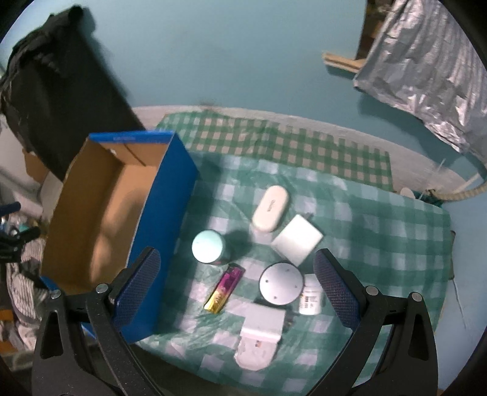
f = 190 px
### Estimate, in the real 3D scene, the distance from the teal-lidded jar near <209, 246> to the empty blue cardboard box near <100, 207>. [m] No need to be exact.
0.30 meters

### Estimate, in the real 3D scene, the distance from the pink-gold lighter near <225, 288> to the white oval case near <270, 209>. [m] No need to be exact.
0.13 meters

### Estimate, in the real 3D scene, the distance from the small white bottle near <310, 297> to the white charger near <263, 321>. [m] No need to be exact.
0.07 meters

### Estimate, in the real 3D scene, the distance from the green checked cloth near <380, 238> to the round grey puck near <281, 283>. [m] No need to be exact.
0.19 meters

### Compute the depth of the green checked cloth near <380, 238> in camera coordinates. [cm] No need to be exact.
24 centimeters

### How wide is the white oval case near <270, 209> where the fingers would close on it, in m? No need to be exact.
0.04 meters

